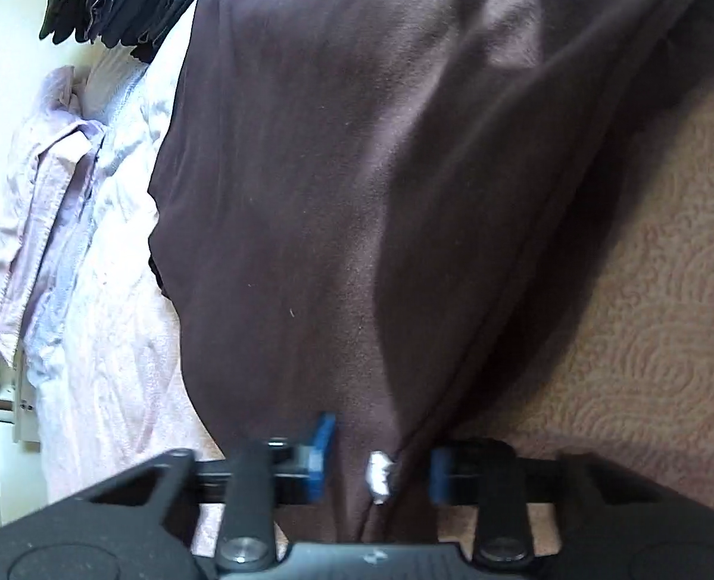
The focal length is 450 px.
> Guess how far the point at column 76, row 71 is from the lens. (Unit: cm) Return JSON.
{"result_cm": 104.6}
> Estimate the camera's range to the point at column 583, row 499. (Unit: cm) Return JSON.
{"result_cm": 6.6}
> What distance separates the point at column 138, row 300 from the camera in cm? Return JSON.
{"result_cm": 45.7}
> What's the z-distance of the point at column 611, row 273 from the camera in cm? Return JSON.
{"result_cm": 12.3}
> Can you estimate how far the point at column 611, row 273 is from the point at column 644, row 331 in cm? Return JSON.
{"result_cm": 2.1}
> What's the distance to the point at column 156, row 403 from the camera position in cm? Return JSON.
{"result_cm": 37.4}
